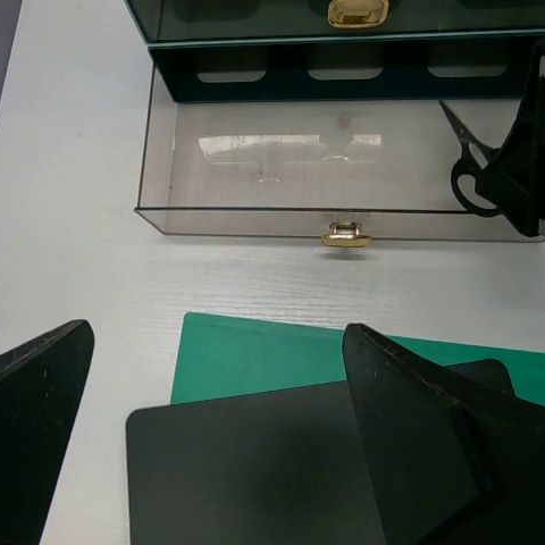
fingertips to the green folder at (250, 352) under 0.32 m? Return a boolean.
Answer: True
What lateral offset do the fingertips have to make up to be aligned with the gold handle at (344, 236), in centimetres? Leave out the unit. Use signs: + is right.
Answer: +9.0
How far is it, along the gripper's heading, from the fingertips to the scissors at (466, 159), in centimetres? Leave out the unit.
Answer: 19.7
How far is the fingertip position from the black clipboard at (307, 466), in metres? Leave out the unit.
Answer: 0.239
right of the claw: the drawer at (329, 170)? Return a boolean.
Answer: True
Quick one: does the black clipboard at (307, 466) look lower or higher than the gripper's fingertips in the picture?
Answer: Lower
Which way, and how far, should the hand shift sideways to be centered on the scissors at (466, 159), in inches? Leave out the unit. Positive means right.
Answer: +7.0
